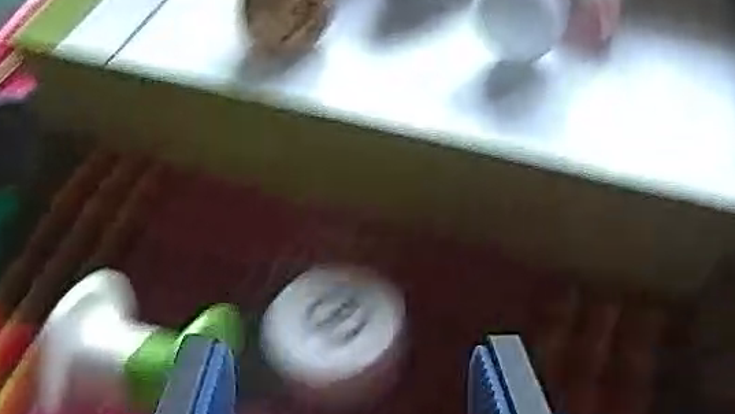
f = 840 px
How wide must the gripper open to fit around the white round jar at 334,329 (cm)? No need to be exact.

3 cm

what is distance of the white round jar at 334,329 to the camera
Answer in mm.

166 mm

